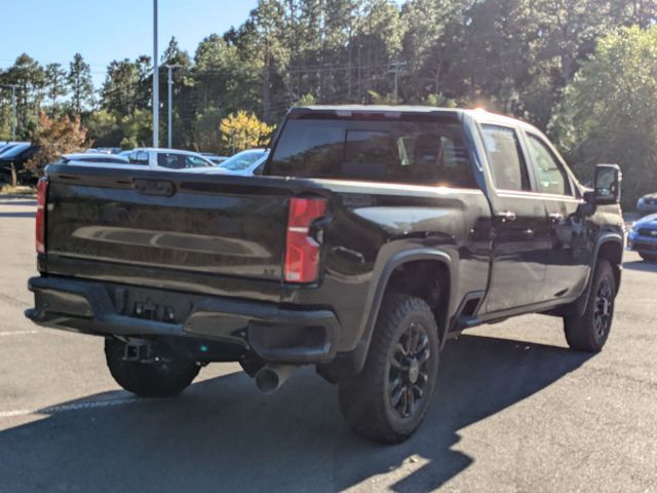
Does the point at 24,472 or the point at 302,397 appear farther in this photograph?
the point at 302,397

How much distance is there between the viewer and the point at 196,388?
5.84 m

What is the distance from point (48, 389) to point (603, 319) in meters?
4.88

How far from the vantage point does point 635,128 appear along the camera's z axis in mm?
33062

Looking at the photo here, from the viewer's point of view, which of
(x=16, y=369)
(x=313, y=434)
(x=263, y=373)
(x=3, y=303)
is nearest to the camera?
(x=263, y=373)

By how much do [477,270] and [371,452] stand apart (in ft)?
4.59

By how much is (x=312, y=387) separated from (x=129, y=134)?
7741 cm

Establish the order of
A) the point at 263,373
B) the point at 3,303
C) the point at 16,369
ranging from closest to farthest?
the point at 263,373 → the point at 16,369 → the point at 3,303

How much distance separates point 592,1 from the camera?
69250 mm

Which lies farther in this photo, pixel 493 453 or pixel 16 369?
pixel 16 369

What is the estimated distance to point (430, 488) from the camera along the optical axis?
4059mm

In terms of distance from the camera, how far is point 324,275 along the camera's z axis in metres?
3.88

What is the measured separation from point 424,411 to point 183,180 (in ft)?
6.68

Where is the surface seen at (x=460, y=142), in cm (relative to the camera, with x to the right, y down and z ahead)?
(92, -73, 556)

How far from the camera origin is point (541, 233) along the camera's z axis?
237 inches

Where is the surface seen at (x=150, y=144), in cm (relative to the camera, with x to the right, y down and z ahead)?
(-1779, -1020, 7950)

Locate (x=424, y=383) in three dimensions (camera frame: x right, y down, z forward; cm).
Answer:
(58, 83, 485)

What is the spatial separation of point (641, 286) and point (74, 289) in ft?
31.4

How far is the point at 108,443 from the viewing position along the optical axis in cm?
459

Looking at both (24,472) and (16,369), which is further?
(16,369)

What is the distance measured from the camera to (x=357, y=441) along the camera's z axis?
473cm

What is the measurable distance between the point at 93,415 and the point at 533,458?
2724 mm

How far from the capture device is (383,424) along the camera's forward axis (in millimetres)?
4480
